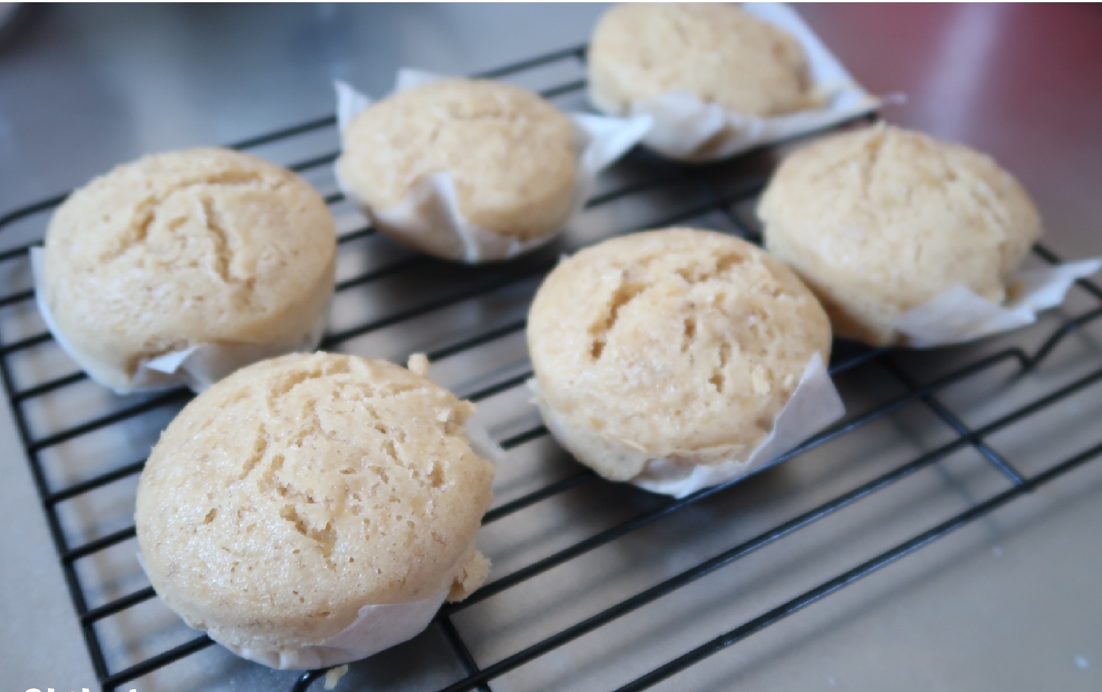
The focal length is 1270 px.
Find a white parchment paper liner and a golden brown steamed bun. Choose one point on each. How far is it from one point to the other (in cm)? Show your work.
White parchment paper liner: pixel (442, 195), depth ≈ 32.0 cm
Golden brown steamed bun: pixel (311, 498), depth ≈ 25.1 cm
Difference in the image plane ≈ 7.1 cm
Depth difference = 32.0 - 25.1 = 6.9 cm
Straight-line distance = sqrt(difference in the image plane^2 + depth difference^2) = sqrt(7.1^2 + 6.9^2) = 9.9 cm
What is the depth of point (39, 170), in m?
0.364
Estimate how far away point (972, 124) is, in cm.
40.8
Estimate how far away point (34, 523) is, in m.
0.288
